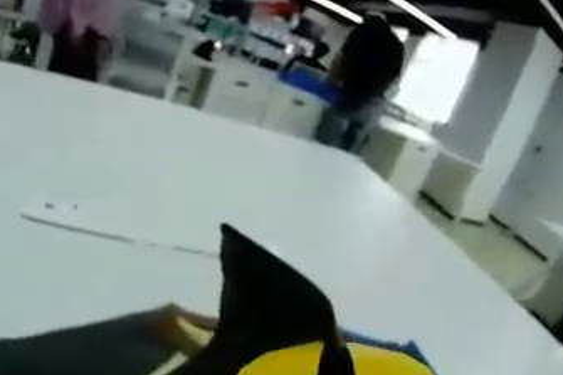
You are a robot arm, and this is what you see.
**Not the length, the width: how wide is the dark garment near [373, 54]? Round it. Spell it out.**
forty centimetres

**Find the depth of the dark garment near [373, 54]. Round it. Spell it out.**
two hundred nineteen centimetres

